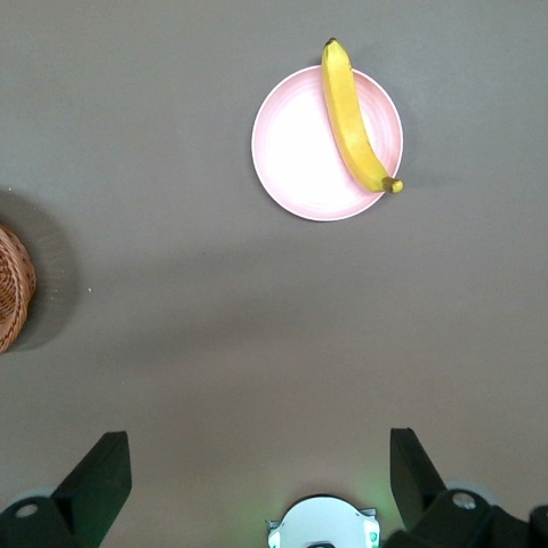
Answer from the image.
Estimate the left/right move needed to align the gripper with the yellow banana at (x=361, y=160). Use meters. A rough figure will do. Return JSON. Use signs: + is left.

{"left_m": -0.10}

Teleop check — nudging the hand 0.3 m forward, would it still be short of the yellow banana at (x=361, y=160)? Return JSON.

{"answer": true}

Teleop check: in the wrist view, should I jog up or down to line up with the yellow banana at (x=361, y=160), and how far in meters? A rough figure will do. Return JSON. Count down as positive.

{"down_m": -0.16}

